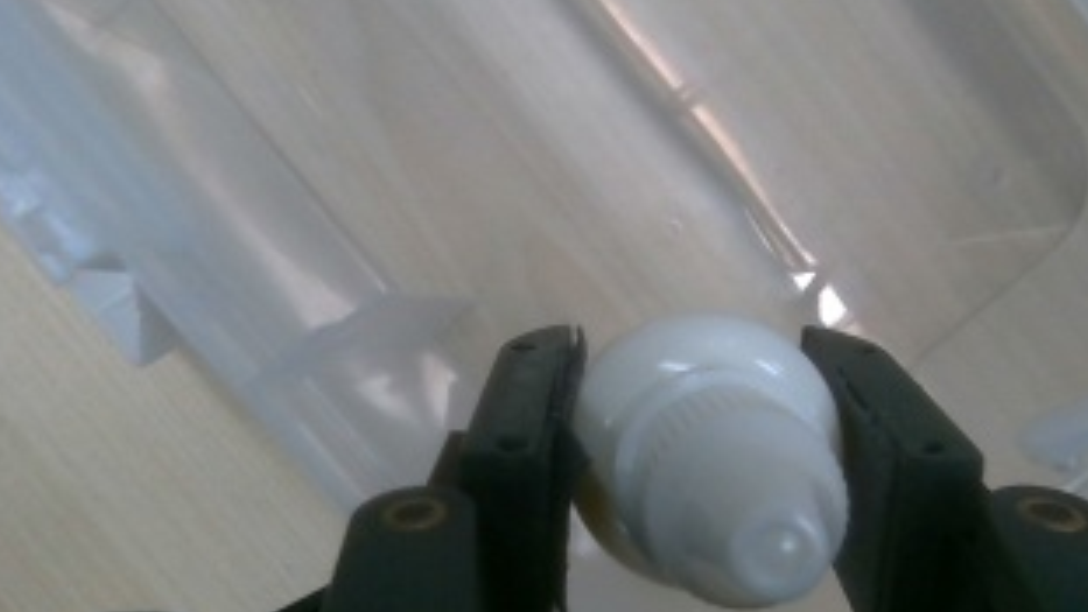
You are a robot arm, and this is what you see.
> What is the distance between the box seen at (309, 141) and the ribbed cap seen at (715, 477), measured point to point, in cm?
18 centimetres.
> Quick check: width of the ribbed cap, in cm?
2 centimetres.
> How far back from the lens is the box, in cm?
21 centimetres.
